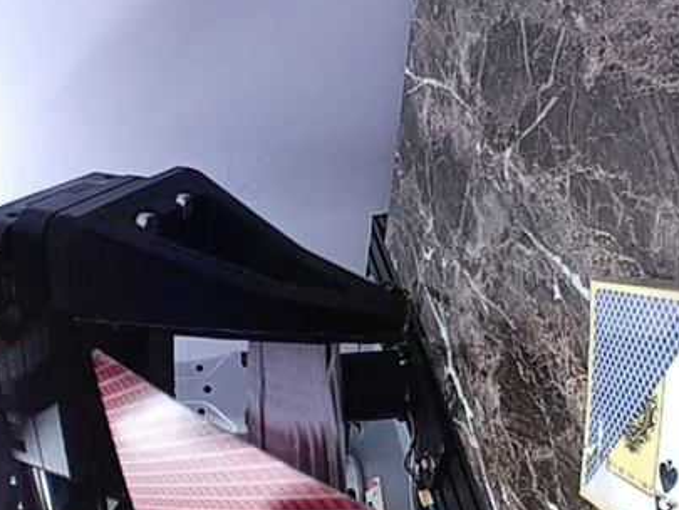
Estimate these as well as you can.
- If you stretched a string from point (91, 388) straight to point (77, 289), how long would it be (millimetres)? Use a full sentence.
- The distance of point (91, 388) from point (77, 289) is about 36 millimetres.
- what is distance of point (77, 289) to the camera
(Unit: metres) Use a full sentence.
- In camera coordinates, point (77, 289) has a depth of 0.109 metres.
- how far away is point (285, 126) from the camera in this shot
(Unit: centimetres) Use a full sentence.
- The distance between the lens and point (285, 126) is 56.7 centimetres.
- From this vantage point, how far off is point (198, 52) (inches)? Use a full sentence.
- The camera is separated from point (198, 52) by 20.1 inches.
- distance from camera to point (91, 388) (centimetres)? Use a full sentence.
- Along the camera's viewing axis, point (91, 388) is 13.2 centimetres out.
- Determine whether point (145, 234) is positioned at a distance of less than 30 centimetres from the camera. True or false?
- true
